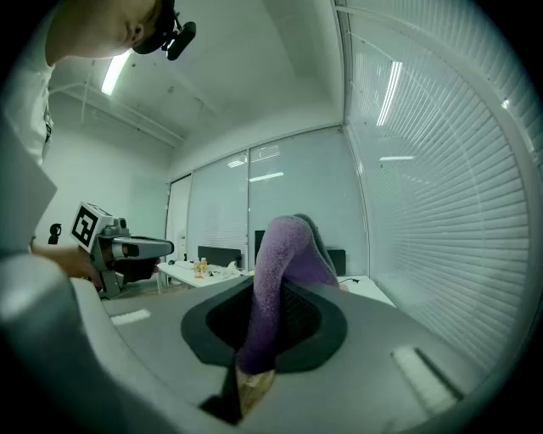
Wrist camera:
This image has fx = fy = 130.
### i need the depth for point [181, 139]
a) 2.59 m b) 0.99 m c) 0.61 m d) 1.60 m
a)

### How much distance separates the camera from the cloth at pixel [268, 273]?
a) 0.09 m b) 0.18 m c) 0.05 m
a)

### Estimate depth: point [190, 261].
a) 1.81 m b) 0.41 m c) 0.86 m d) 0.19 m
a)

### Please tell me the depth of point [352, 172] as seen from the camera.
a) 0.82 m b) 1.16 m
b)

